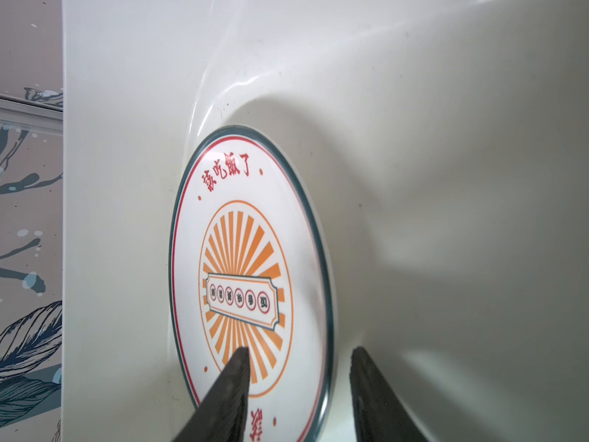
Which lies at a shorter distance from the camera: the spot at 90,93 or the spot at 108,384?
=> spot at 90,93
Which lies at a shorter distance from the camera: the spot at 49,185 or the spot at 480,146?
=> spot at 480,146
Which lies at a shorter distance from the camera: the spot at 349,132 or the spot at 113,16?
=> spot at 349,132
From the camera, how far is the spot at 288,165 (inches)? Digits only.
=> 4.2
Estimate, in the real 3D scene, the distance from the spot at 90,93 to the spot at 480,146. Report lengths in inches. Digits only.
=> 8.3
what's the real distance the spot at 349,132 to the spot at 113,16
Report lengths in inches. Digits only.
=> 5.2
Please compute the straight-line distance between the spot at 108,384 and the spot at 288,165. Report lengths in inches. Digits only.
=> 9.5
